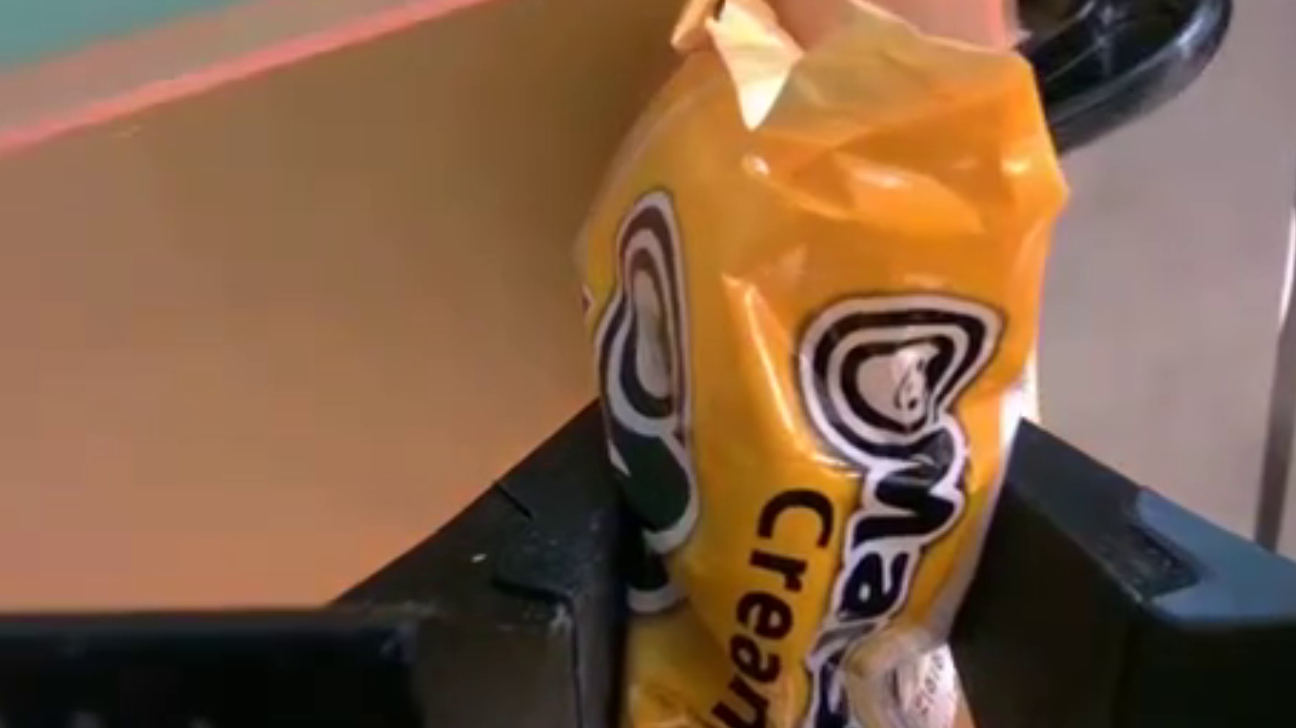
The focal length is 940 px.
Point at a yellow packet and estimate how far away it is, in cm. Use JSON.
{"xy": [829, 441], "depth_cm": 6.7}
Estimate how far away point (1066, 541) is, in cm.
7.0
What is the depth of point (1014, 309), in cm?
6.6
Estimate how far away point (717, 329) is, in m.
0.066
